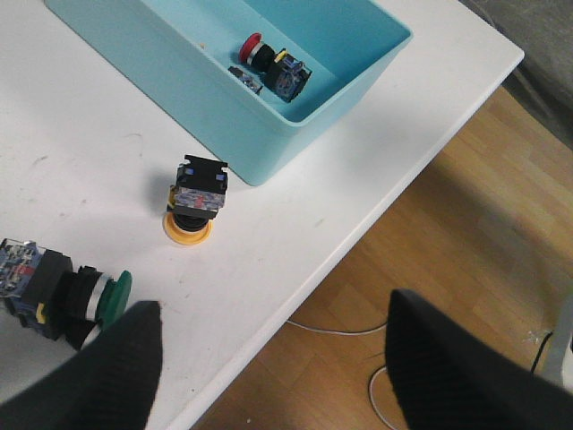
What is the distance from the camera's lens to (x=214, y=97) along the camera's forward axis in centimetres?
36.6

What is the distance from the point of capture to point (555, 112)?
830 mm

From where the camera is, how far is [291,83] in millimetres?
478

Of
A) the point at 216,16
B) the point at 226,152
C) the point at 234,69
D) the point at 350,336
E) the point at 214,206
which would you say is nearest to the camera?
the point at 214,206

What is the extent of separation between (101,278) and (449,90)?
54.2 centimetres

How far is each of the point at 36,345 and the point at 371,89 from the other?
454 mm

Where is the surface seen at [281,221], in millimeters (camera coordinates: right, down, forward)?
(-5, 25, 405)

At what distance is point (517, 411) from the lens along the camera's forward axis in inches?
2.55

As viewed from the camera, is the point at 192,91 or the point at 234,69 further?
the point at 234,69

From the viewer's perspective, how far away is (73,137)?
1.245 ft

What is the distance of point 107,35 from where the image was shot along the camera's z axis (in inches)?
16.11

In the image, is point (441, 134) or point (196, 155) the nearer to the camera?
point (196, 155)

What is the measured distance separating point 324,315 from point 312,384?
0.180m

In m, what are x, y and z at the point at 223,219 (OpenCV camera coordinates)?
(-0.056, 0.022, 0.384)

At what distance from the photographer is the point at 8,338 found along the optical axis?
10.94 inches

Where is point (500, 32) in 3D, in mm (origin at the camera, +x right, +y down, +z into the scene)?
(381, -291, 793)

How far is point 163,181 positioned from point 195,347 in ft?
0.477

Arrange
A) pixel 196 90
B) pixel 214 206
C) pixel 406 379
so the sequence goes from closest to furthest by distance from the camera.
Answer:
pixel 406 379 < pixel 214 206 < pixel 196 90

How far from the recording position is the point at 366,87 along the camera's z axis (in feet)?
1.597

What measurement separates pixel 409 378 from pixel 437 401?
13 millimetres

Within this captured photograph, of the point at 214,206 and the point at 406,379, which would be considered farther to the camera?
the point at 214,206

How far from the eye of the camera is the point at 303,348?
1139mm

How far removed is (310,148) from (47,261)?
0.929 ft
